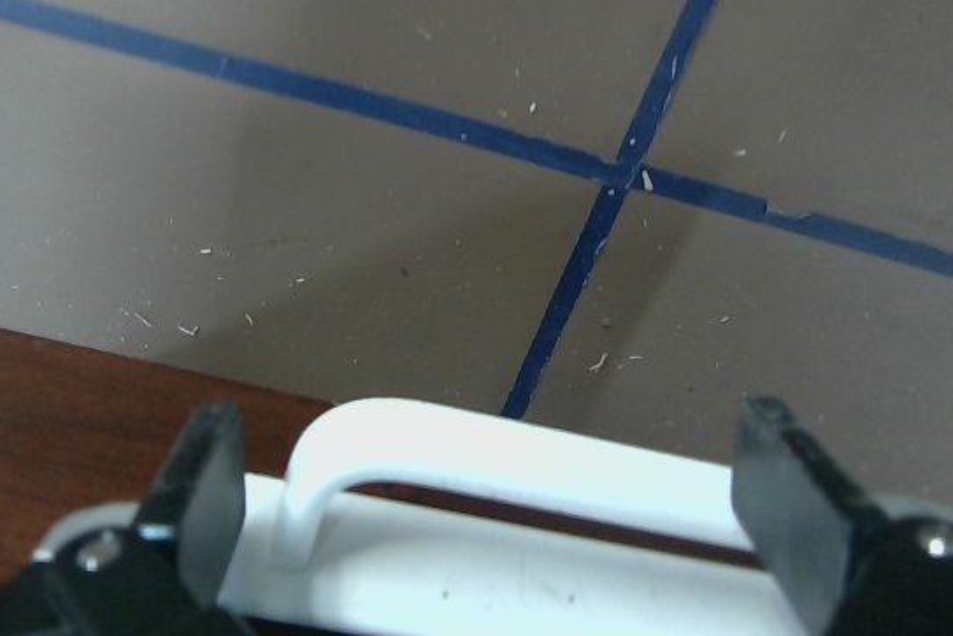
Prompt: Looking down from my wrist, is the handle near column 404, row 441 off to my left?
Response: Yep

